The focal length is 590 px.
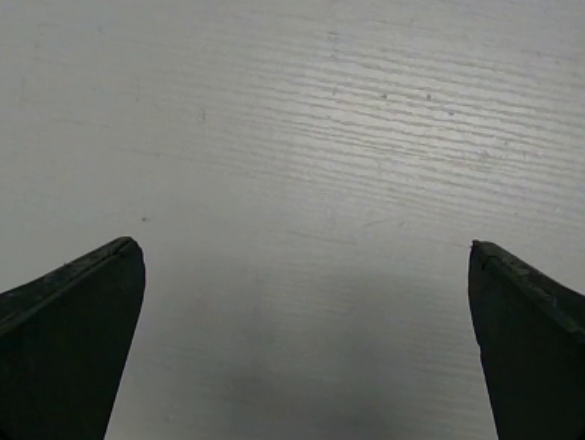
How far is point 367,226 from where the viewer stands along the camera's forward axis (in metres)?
0.25

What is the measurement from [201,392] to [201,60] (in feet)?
0.47

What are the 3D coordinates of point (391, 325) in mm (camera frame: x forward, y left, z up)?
(247, -42, -44)

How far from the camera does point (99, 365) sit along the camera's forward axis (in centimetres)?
12.5

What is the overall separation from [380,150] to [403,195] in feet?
0.07

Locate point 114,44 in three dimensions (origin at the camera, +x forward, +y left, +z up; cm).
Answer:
(26.1, 7.9, 7.8)

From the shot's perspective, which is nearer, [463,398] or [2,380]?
[2,380]

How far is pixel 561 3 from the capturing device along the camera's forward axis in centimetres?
23.6

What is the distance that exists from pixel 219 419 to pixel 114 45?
170mm

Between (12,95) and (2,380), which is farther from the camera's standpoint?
(12,95)

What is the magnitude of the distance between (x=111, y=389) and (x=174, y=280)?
0.13 meters

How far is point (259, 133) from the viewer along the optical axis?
254 millimetres

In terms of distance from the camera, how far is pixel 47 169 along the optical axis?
26.6 cm

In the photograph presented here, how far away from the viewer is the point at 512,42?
239 mm

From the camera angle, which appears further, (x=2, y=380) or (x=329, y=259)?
(x=329, y=259)

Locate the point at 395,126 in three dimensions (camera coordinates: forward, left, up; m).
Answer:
(0.246, -0.044, 0.040)

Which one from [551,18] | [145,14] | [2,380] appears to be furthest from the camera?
[145,14]

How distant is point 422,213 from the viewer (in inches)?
9.65

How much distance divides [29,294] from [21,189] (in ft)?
0.59

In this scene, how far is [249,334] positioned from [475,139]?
12.6 cm

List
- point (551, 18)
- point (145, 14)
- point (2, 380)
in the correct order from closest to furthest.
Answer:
point (2, 380)
point (551, 18)
point (145, 14)

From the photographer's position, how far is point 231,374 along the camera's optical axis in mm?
257

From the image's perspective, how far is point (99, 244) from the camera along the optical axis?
0.865ft
